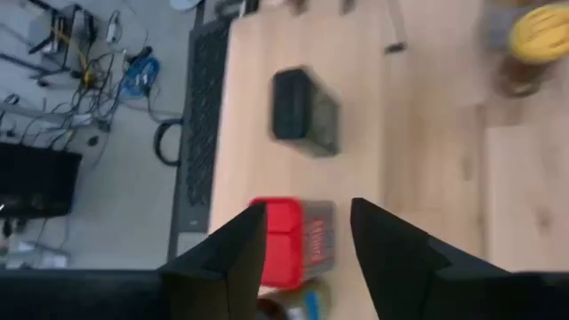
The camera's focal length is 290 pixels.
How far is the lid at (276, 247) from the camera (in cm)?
20.6
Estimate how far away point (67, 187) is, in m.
1.97
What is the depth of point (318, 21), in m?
0.32
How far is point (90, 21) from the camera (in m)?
2.19
